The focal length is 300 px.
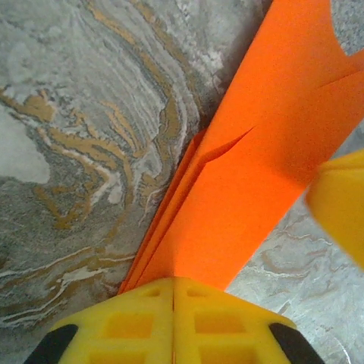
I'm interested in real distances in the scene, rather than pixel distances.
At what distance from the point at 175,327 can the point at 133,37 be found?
0.062 m

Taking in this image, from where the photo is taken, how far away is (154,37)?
6.5cm

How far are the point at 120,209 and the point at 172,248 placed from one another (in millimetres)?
22

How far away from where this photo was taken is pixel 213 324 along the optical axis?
0.235ft

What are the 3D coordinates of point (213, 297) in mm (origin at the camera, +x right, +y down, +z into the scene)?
(8, 29, 75)

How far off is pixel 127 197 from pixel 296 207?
0.083 meters

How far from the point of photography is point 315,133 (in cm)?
11.5

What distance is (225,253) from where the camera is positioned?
10.4cm

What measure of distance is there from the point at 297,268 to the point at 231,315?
9.1 centimetres

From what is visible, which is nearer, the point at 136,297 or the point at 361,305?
the point at 136,297

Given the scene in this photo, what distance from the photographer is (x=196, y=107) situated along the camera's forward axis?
0.257 feet

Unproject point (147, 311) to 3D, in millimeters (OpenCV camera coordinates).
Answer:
(-8, 30, 69)

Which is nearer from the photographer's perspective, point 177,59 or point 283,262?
point 177,59

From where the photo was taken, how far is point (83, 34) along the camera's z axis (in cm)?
5.6

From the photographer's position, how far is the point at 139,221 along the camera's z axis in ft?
0.259

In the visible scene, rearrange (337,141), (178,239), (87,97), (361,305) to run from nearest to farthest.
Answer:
(87,97) → (178,239) → (337,141) → (361,305)

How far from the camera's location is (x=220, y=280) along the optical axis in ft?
0.355
